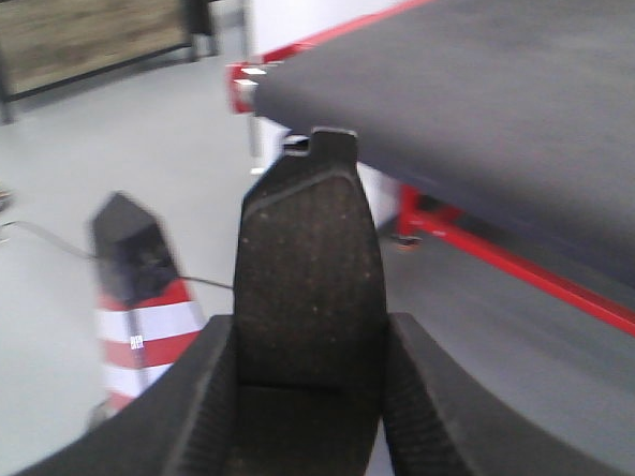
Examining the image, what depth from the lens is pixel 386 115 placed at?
79.0cm

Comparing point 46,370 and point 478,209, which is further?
point 46,370

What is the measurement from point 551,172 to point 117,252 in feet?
2.103

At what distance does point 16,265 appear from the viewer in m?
1.761

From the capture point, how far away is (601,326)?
5.004ft

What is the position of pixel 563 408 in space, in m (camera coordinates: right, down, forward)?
(0.603, 0.420, 1.333)

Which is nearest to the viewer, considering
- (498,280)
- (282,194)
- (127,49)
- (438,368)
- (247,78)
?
(438,368)

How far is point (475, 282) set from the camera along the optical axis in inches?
65.99

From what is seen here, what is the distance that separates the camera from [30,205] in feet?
6.655

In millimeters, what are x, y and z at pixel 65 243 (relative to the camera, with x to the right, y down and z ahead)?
(-876, 20, 1847)

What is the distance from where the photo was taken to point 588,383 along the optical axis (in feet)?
4.547

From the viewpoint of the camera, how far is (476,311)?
1.585 m

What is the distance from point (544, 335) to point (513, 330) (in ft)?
0.270

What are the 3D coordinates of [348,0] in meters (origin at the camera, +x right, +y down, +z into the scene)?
(0.077, -0.602, 1.328)

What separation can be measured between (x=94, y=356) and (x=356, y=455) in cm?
150.3

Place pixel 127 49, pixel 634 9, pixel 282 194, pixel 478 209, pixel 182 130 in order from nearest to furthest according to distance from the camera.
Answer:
pixel 282 194
pixel 478 209
pixel 634 9
pixel 182 130
pixel 127 49

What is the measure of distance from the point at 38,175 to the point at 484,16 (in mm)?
1885

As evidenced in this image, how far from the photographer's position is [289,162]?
0.116 meters

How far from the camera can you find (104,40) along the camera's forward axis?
8.920 feet

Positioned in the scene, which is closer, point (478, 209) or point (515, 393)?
point (478, 209)

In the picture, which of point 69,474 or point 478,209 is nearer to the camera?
point 69,474

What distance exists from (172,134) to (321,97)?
5.777ft

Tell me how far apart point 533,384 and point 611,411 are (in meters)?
0.181
